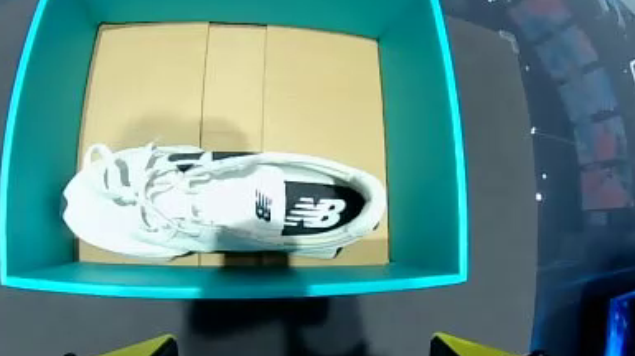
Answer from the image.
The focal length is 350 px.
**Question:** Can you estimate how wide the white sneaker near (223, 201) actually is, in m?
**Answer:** roughly 0.077 m

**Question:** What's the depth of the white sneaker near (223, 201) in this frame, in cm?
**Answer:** roughly 26.8 cm

